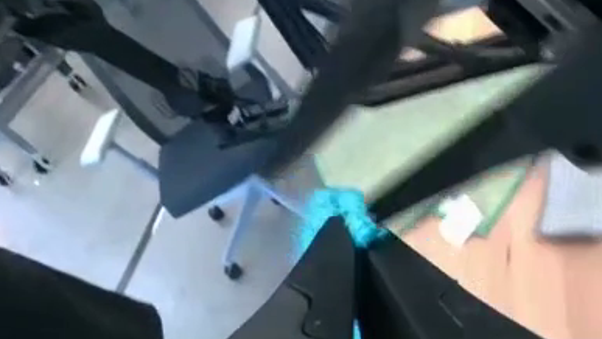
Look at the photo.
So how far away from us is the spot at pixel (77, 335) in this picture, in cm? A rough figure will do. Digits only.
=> 83
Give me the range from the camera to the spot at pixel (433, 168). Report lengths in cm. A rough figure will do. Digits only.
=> 12
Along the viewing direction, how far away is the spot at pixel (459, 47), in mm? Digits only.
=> 699
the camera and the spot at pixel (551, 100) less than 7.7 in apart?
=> Yes
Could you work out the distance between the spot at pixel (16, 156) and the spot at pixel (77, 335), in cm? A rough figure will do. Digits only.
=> 426
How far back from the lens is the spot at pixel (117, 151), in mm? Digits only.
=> 1867
